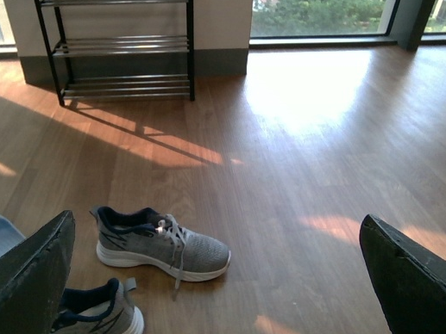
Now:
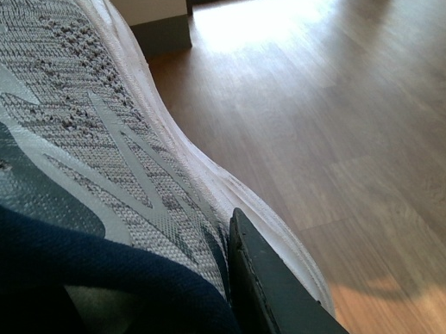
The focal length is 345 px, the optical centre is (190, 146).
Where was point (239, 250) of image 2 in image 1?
on the gripper
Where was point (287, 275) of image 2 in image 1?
on the gripper
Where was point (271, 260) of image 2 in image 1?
on the gripper
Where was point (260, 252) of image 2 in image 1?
on the gripper
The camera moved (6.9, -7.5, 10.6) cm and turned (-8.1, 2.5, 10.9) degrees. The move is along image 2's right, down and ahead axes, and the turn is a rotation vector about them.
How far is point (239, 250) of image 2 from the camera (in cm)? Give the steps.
In image 1: it moves with the camera, so can't triangulate
Depth ≈ 8.0 cm
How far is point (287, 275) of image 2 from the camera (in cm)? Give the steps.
In image 1: it moves with the camera, so can't triangulate
Depth ≈ 7.2 cm
